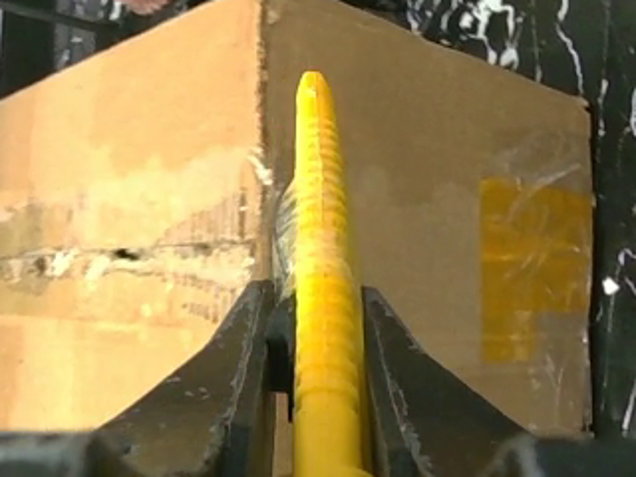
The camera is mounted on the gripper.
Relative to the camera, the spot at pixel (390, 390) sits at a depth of 94 millimetres.
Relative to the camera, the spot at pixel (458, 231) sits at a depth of 257 millimetres.
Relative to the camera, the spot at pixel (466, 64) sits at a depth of 268 millimetres.
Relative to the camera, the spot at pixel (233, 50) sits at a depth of 217 millimetres.
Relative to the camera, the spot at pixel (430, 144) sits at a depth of 250 millimetres.
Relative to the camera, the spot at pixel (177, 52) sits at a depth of 239 millimetres.
